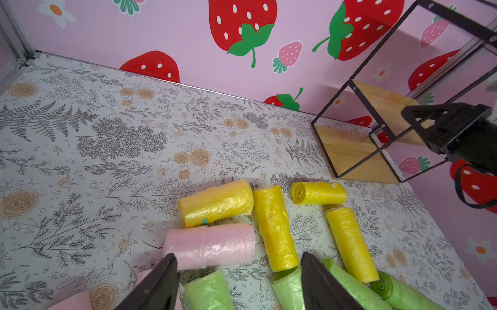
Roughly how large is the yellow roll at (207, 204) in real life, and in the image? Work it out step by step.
Physical size ≈ 13.0 cm
Edges: (178, 211), (252, 195)
Size in the image = sqrt((252 - 178)^2 + (211 - 195)^2) = 76 px
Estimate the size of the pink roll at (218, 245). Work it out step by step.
Physical size ≈ 13.5 cm
Edges: (162, 250), (255, 242)
Size in the image = sqrt((255 - 162)^2 + (250 - 242)^2) = 93 px
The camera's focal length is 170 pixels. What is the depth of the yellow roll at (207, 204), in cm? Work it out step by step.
Depth = focal length * physical size / size in the image = 170 * 13.0 / 76 = 29.1 cm
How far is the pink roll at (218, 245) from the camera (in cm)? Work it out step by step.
Depth = focal length * physical size / size in the image = 170 * 13.5 / 93 = 24.7 cm
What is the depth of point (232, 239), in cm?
27.2
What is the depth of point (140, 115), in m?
0.397
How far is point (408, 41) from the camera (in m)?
0.516
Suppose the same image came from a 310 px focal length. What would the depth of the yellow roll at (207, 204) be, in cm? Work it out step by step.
Depth = focal length * physical size / size in the image = 310 * 13.0 / 76 = 53.0 cm
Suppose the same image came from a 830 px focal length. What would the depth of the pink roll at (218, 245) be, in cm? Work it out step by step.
Depth = focal length * physical size / size in the image = 830 * 13.5 / 93 = 120.5 cm
